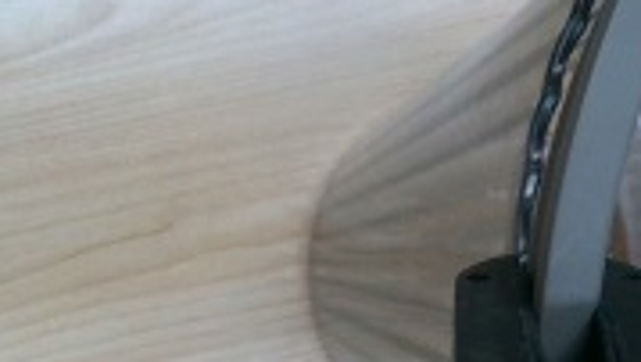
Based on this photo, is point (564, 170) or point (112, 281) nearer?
point (564, 170)

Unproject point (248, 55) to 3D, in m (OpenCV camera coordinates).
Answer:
(-0.030, -0.055, 0.371)

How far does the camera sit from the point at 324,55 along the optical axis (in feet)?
1.24

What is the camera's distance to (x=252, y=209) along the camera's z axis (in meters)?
0.36

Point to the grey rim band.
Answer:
(614, 120)

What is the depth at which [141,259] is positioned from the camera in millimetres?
353

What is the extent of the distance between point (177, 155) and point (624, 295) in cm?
28.7

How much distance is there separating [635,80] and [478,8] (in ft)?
1.05

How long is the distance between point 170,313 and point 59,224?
0.06m

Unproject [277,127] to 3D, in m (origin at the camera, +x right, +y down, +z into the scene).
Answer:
(-0.018, -0.024, 0.371)

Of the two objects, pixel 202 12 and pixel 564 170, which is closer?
pixel 564 170

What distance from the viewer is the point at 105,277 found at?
0.35 meters

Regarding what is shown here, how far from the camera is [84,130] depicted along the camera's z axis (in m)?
0.35

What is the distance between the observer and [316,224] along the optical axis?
0.36 metres

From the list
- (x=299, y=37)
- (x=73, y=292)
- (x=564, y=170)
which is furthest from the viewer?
(x=299, y=37)

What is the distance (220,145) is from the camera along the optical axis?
36.5 centimetres

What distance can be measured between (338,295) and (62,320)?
0.382 ft

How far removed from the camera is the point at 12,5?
0.35 meters
